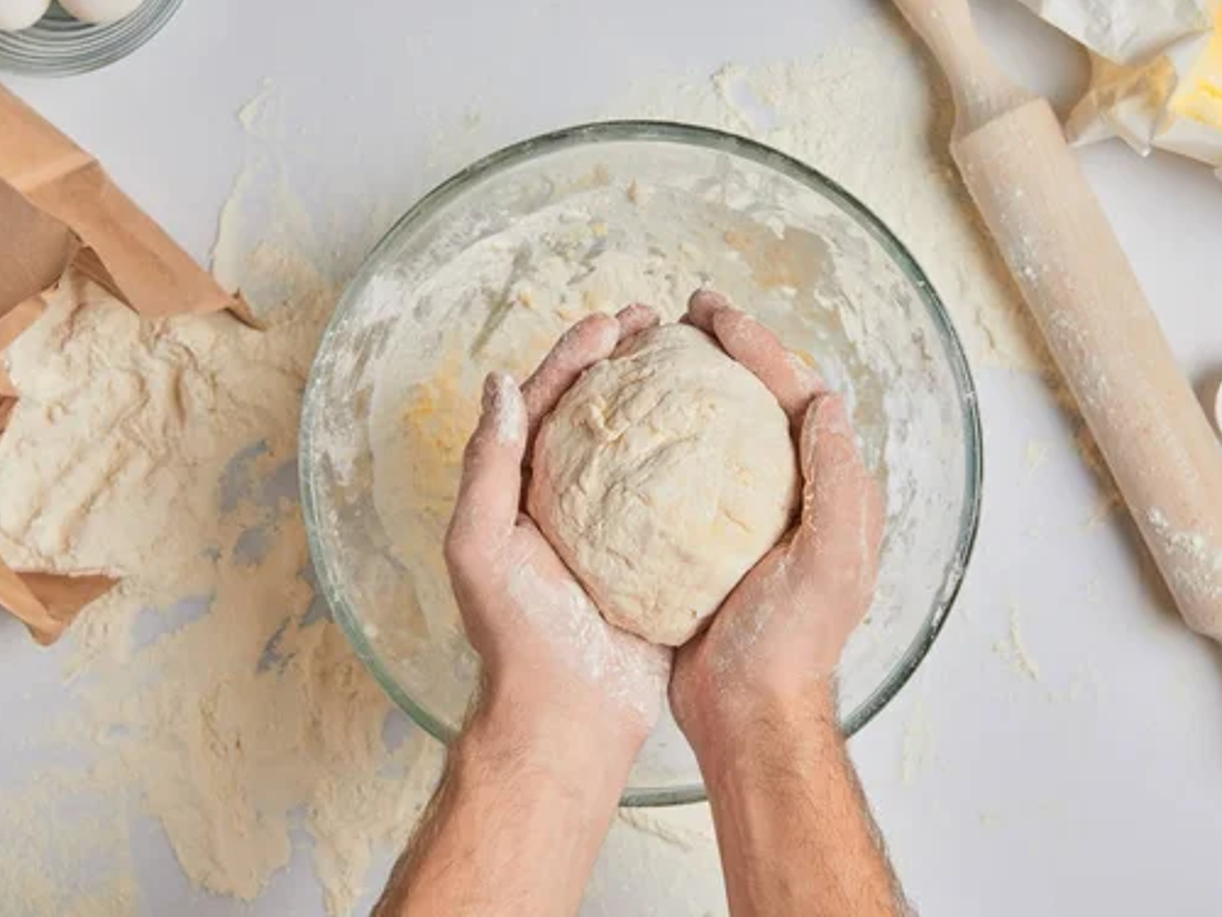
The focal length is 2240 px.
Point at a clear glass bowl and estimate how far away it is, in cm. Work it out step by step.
Pixel: (746, 260)
Edge pixels: (306, 416), (961, 353)
Apparent span = sqrt((961 - 306)^2 + (416 - 353)^2) = 658 px
Real span ≈ 26.6 cm
Depth = focal length * real span / apparent span = 2240 * 26.6 / 658 = 90.6 cm
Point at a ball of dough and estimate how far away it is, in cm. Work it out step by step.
Pixel: (663, 480)
Edge pixels: (641, 634), (687, 326)
Apparent span = sqrt((687 - 641)^2 + (634 - 326)^2) = 311 px
Real span ≈ 11.4 cm
Depth = focal length * real span / apparent span = 2240 * 11.4 / 311 = 82.1 cm
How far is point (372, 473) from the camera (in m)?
0.906
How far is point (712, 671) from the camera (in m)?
0.827
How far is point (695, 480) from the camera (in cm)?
81.7
